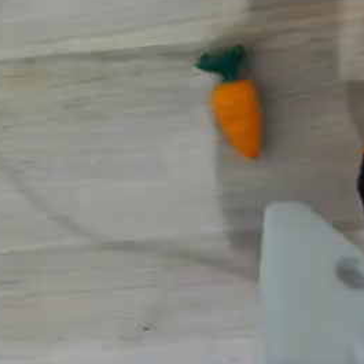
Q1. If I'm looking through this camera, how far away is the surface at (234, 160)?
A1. 0.355 m

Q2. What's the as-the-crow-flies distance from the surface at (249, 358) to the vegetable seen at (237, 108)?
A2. 0.195 m

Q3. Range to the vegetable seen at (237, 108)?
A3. 0.320 m

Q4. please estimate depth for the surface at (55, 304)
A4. 0.387 m

